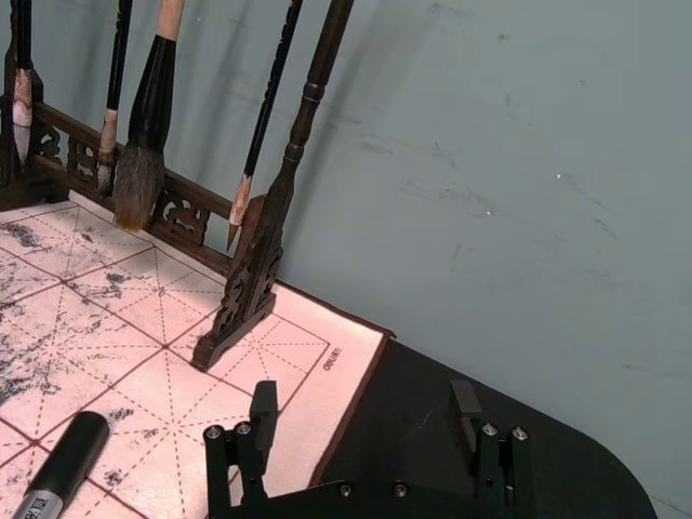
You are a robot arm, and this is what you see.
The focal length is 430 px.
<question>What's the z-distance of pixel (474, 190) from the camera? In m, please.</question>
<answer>0.373</answer>
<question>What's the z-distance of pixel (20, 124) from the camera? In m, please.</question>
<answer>0.337</answer>
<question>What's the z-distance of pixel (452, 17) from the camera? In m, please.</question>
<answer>0.334</answer>
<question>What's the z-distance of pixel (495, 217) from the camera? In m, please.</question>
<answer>0.376</answer>
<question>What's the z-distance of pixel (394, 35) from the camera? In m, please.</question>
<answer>0.348</answer>
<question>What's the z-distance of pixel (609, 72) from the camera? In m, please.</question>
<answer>0.319</answer>
